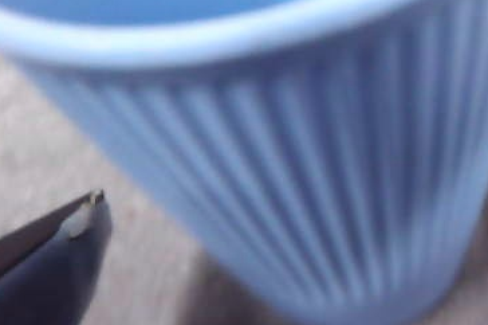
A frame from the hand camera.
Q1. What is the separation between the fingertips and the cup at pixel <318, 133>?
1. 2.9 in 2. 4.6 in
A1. 1

